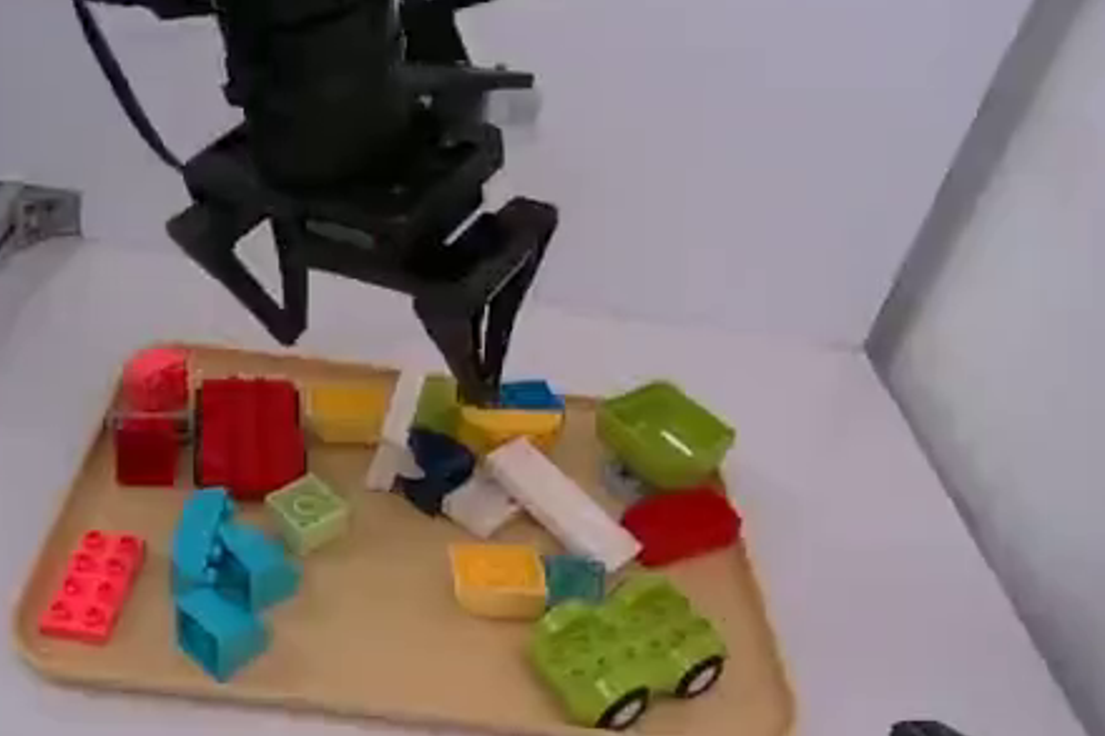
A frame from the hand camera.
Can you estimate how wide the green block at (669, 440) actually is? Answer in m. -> 0.075 metres
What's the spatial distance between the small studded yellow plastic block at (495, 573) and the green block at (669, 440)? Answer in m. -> 0.153 metres
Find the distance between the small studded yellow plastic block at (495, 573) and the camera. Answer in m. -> 0.508 metres
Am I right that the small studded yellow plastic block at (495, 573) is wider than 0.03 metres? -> yes
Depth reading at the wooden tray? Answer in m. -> 0.490 metres
